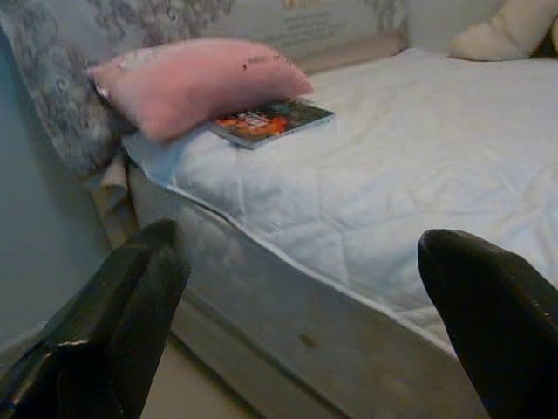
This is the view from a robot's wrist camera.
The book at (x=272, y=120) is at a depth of 25 inches.
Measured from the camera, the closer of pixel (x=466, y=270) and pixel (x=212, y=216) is pixel (x=466, y=270).
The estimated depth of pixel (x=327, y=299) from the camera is 17 inches.
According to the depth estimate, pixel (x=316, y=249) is 17 inches from the camera.
